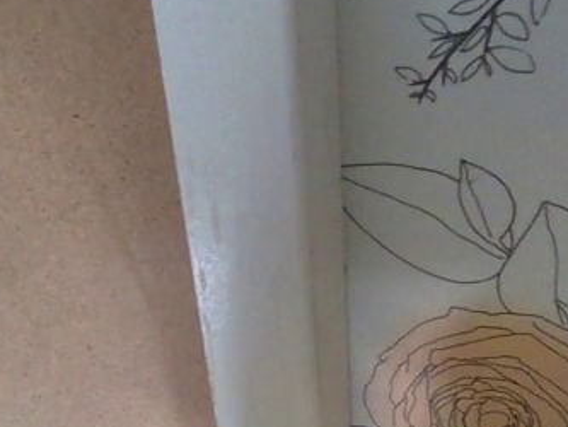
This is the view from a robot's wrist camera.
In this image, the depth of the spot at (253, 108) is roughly 7.4 cm.
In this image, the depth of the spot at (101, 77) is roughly 9.4 cm.
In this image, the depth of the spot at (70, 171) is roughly 10.2 cm.
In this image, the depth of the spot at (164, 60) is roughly 7.5 cm.
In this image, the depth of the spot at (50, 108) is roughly 9.9 cm.
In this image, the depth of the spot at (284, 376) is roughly 8.8 cm.
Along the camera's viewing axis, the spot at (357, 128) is 8.4 cm out.
